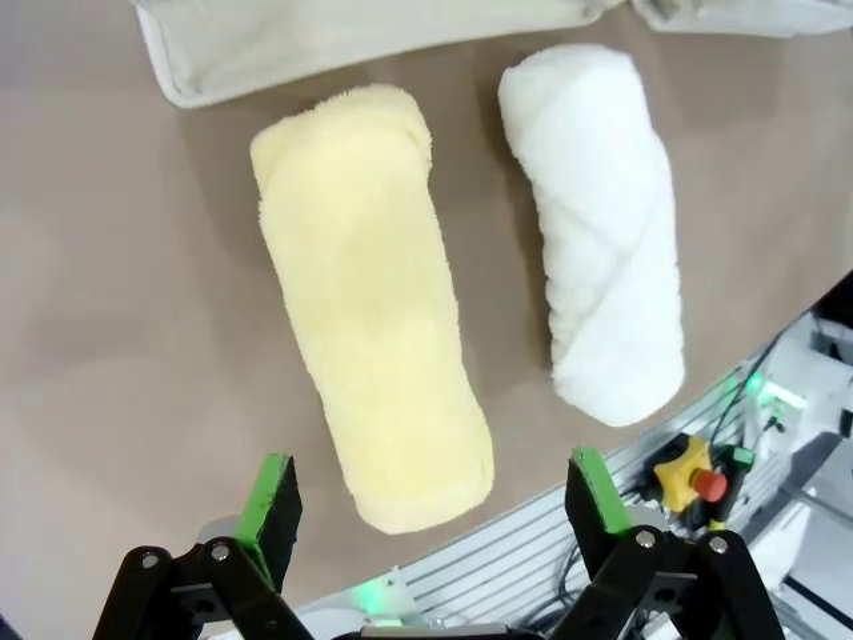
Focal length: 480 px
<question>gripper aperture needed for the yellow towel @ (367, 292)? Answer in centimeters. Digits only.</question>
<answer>7.5</answer>
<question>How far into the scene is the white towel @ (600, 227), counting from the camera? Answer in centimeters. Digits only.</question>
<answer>22.7</answer>
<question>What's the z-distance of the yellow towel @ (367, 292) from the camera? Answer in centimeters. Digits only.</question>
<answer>19.5</answer>
